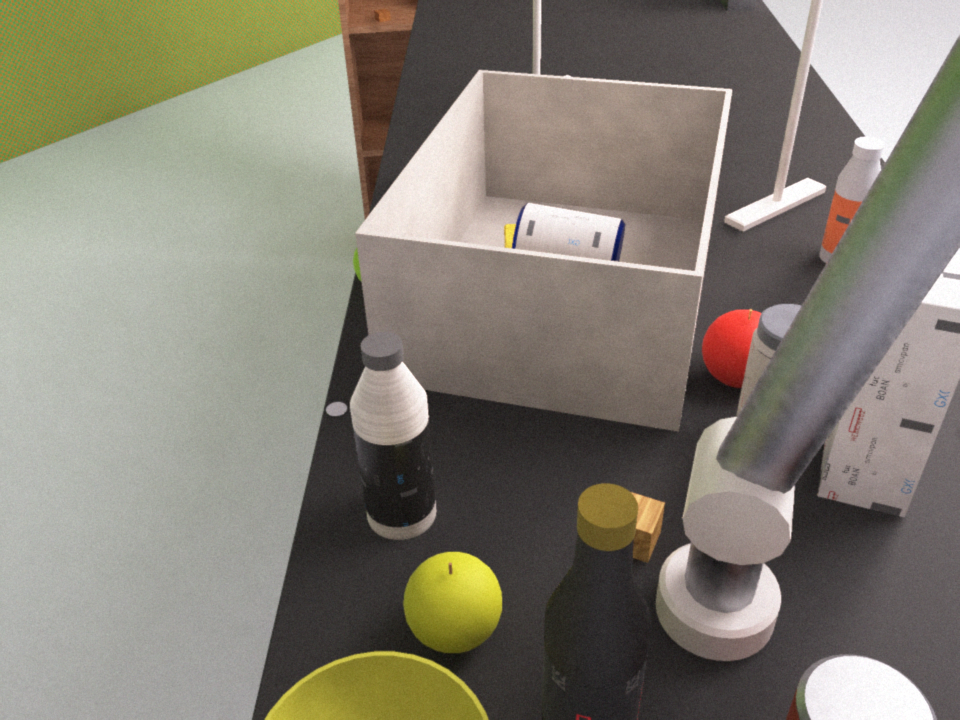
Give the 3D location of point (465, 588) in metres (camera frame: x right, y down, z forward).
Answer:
(-0.010, 0.157, 0.614)

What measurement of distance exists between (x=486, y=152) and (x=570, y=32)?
2.202 feet

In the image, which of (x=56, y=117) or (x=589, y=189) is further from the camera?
(x=56, y=117)

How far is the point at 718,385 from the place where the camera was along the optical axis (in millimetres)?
872

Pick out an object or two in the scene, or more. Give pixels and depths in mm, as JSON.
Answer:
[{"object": "bottle", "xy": [597, 617], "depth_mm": 472}]

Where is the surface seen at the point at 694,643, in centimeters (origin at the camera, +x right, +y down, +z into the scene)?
(15.1, 20.0, 63.0)

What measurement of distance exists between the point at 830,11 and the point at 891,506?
4.032 m

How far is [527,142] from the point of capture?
112.0 centimetres

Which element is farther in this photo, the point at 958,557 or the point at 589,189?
the point at 589,189

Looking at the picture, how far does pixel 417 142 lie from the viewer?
1.327m

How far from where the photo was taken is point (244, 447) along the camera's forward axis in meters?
1.948

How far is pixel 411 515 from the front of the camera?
2.350 ft

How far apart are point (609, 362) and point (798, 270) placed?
0.358 m

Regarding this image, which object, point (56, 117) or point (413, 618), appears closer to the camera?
point (413, 618)

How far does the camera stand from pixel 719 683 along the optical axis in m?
0.622

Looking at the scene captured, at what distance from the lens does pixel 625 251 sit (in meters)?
1.065

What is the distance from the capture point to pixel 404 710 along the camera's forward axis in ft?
1.949

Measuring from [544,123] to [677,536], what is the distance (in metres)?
0.578
